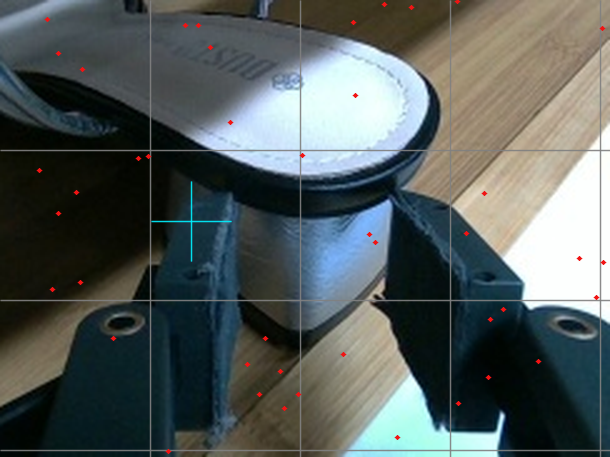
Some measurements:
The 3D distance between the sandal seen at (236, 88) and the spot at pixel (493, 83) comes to 13 centimeters.
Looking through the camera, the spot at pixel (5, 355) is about 13 centimeters away.
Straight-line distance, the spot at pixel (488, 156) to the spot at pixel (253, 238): 11 centimeters.
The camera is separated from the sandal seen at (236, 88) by 13 centimeters.
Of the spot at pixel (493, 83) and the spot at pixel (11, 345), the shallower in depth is the spot at pixel (11, 345).
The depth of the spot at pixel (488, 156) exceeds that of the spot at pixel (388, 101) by 7 centimeters.
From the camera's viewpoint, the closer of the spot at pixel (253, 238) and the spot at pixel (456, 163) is the spot at pixel (253, 238).
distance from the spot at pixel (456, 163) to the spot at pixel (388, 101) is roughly 7 centimeters
